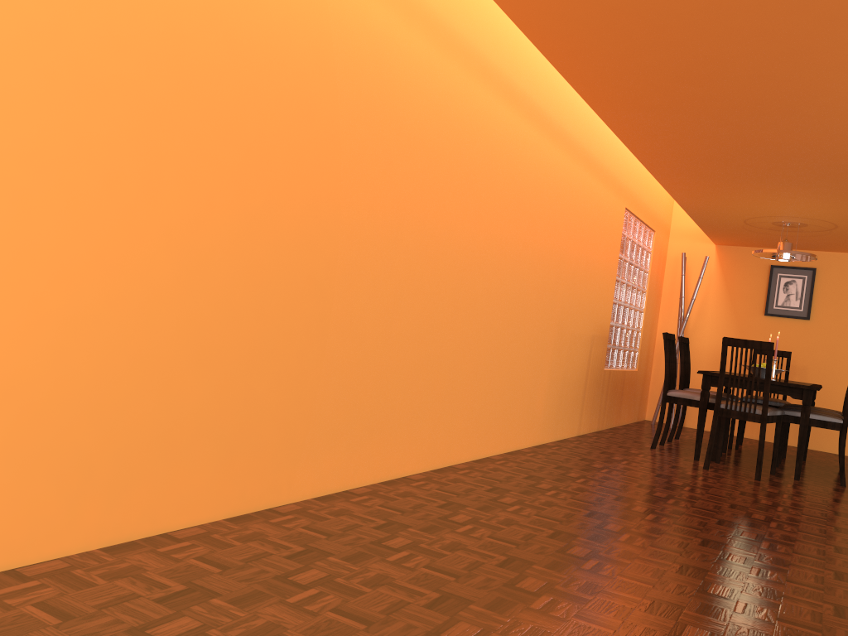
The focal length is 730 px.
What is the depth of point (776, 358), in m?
4.767
